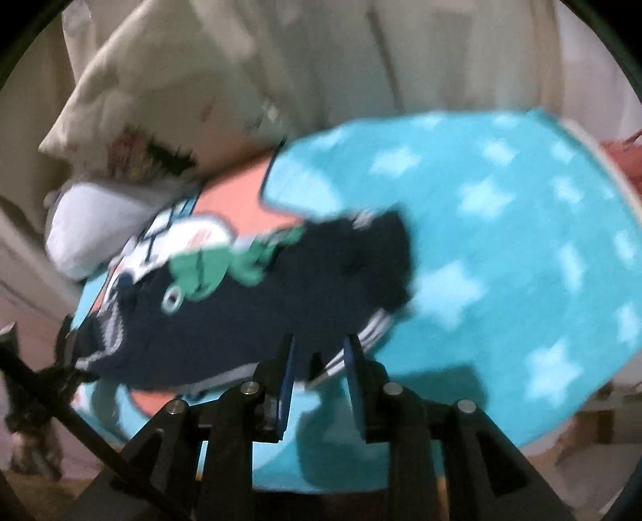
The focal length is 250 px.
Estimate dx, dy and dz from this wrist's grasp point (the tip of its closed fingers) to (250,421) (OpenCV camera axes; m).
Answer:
(-0.023, 0.010, -0.063)

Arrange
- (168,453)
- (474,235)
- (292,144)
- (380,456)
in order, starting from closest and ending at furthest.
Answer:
1. (168,453)
2. (380,456)
3. (474,235)
4. (292,144)

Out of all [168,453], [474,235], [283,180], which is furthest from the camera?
[283,180]

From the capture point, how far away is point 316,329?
174 millimetres

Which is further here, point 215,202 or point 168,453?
point 215,202

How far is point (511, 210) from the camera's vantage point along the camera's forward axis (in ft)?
0.598

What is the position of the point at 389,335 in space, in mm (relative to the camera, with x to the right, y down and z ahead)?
(51, 42, 167)

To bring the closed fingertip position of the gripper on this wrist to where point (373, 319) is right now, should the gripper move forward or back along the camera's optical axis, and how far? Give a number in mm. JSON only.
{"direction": "forward", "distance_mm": 37}

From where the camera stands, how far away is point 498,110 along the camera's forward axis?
277mm

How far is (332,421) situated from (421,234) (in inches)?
6.62

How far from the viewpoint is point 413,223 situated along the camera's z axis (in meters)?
0.211

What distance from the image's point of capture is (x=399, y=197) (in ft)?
0.760

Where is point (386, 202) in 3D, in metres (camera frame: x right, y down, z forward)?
(0.069, -0.074, 0.233)

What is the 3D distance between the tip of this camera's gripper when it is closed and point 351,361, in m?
0.034

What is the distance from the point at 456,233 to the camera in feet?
0.625

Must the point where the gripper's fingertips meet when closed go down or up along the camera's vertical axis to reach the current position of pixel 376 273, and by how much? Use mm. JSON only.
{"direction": "up", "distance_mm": 39}

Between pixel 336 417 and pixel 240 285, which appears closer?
pixel 336 417

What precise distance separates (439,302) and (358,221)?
10.1 centimetres

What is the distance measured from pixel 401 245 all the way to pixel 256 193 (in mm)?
207

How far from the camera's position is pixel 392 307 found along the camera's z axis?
0.168 m

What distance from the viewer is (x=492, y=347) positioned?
13.8 centimetres

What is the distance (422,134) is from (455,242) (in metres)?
0.190

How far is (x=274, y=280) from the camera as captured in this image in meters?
0.211

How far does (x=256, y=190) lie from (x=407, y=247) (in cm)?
21.5

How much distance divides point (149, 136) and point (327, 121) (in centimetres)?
27.1

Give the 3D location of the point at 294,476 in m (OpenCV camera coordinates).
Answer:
(-0.017, 0.149, 0.138)

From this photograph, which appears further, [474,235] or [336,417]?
[474,235]
